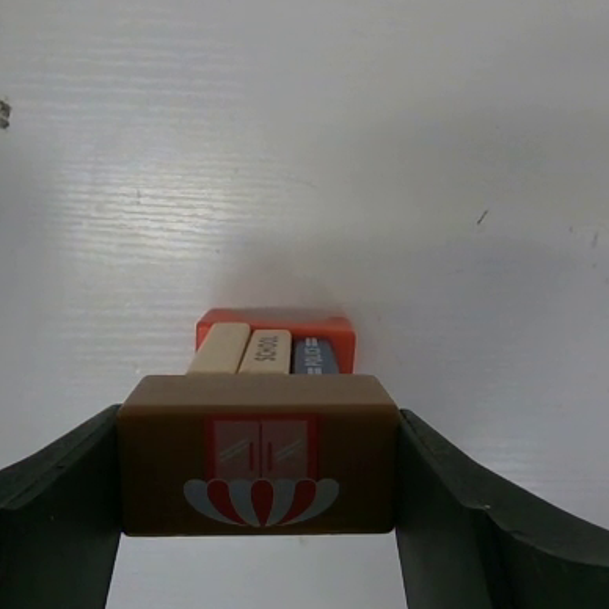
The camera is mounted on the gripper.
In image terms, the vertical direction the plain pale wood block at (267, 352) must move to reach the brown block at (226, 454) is down.
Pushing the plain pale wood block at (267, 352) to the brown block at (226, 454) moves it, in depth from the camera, closer
